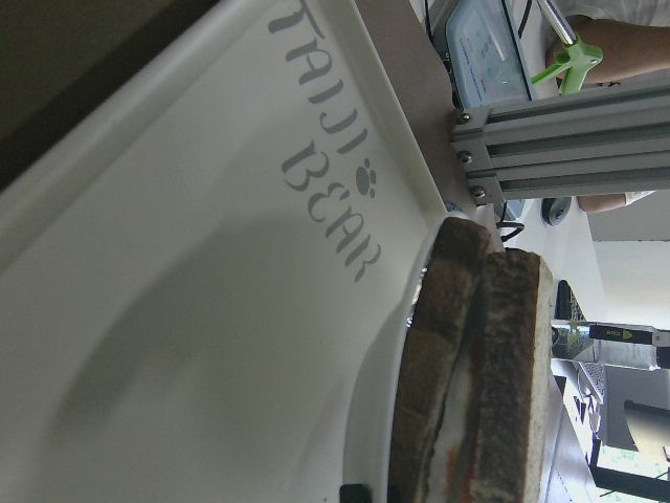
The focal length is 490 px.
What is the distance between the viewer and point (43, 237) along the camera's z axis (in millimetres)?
132

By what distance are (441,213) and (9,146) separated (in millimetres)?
232

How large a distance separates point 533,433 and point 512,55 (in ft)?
2.262

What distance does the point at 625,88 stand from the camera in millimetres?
283

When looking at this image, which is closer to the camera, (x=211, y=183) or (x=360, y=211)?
(x=211, y=183)

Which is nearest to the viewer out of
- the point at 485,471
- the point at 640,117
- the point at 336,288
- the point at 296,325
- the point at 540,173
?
the point at 485,471

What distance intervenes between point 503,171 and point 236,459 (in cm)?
25.4

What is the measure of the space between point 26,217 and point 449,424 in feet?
0.412

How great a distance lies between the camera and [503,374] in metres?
0.133

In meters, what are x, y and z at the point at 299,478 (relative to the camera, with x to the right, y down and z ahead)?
(-0.016, 0.098, 0.214)

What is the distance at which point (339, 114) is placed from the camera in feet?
0.780

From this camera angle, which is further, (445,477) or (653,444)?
(653,444)

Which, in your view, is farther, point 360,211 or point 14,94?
point 360,211

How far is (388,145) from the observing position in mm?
271

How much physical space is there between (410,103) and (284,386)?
183 millimetres

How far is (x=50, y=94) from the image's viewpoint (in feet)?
0.443

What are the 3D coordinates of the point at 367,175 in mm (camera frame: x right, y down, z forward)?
(17, -42, 258)

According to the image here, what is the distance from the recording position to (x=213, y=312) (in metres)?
0.178

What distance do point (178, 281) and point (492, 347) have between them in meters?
0.103

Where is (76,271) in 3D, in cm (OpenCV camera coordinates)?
(-7.4, 0.5, 13.9)

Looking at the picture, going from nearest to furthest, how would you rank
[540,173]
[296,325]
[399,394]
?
[399,394], [296,325], [540,173]

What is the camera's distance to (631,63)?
2.725 feet

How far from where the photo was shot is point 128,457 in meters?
0.151
